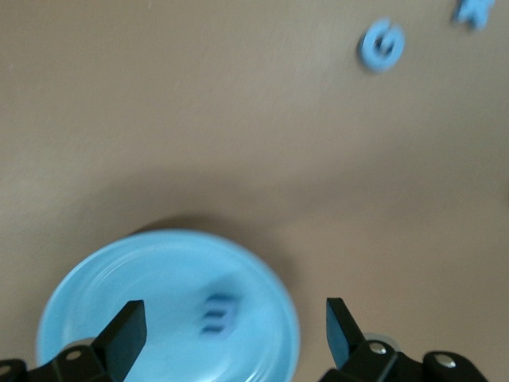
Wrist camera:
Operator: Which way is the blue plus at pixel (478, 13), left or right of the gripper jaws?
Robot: Right
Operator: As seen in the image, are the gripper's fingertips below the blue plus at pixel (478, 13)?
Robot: Yes
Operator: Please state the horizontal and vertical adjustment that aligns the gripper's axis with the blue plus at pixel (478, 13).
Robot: Right: 183 mm and up: 187 mm
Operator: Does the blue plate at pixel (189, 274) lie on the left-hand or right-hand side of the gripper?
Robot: Left
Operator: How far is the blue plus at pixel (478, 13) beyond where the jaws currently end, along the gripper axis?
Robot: Approx. 92 mm
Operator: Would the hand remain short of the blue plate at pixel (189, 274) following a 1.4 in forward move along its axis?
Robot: Yes
